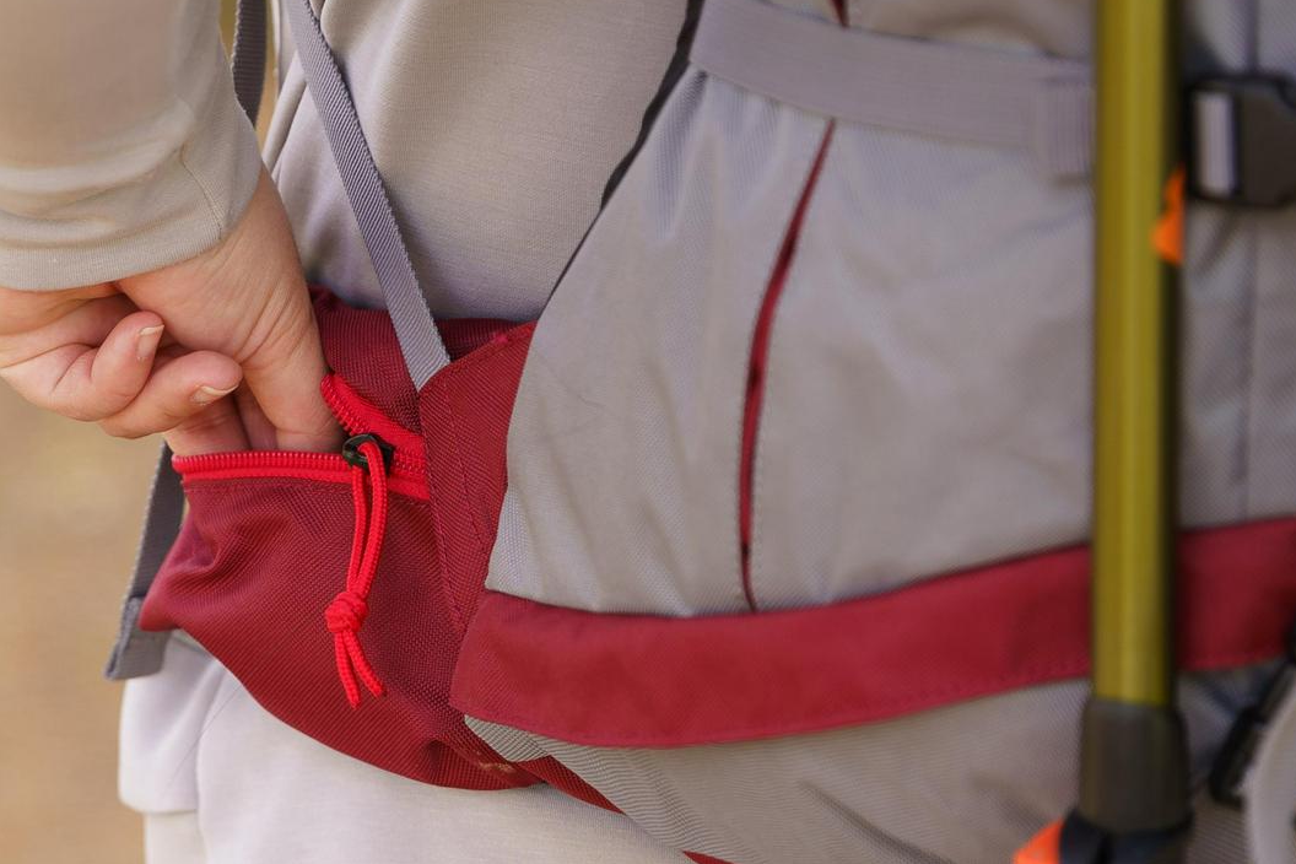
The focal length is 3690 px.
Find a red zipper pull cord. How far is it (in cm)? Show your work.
Pixel: (361, 566)
Edge pixels: (351, 706), (372, 435)
Apparent size = sqrt((372 - 351)^2 + (706 - 435)^2) = 272 px
Physical size: about 7.0 cm
Depth = focal length * physical size / apparent size = 3690 * 7.0 / 272 = 95.0 cm
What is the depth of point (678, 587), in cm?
85.4
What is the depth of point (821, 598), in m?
0.829
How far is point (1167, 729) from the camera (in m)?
0.781
